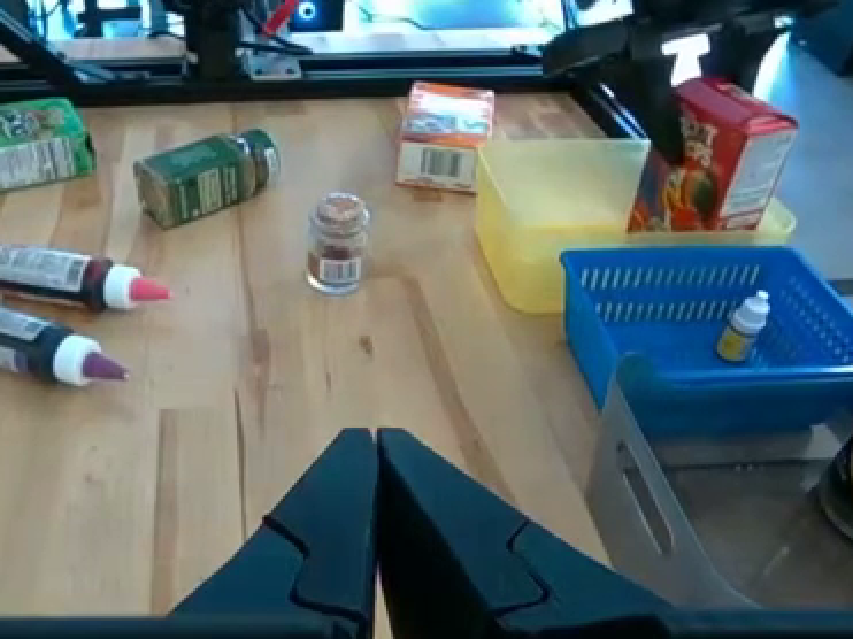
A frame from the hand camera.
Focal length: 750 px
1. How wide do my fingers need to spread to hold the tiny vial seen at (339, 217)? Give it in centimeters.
3.9 centimeters
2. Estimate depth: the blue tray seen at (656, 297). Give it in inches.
18.5 inches
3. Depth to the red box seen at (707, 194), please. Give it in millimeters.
477 millimeters
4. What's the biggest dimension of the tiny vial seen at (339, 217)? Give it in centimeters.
6.6 centimeters
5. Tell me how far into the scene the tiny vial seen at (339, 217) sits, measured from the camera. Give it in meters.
0.483 meters
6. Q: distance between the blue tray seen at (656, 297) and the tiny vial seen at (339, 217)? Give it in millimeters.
207 millimeters
